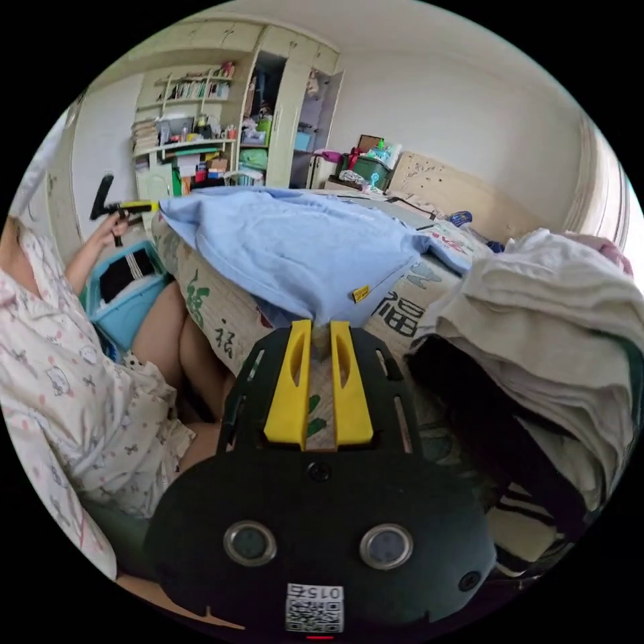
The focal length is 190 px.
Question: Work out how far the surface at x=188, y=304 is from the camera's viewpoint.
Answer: about 16.6 inches

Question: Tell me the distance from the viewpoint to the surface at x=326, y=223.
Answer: about 19.4 inches

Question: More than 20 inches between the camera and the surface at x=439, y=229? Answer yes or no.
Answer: yes

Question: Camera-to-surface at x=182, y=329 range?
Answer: about 20.8 inches

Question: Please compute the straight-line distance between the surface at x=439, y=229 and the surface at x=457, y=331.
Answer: about 59.3 inches

